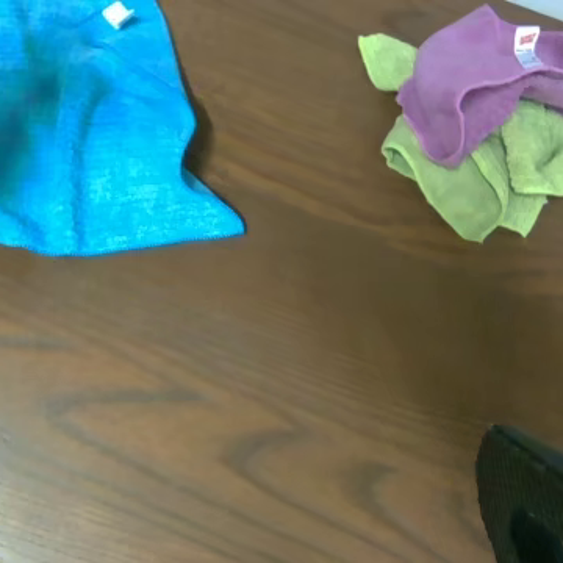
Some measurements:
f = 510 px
**Question:** After going 250 mm forward, am I still short of the blue cloth located at column 49, row 138?
**Answer:** yes

**Question:** lateral delta fingertips to the blue cloth located at column 49, row 138
[millimetres] Roughly is fine. Use signs: + is left.
**Answer:** +154

**Question:** Is 800 mm more than the distance from the fingertips to the purple cloth located at column 469, row 83?
**Answer:** yes

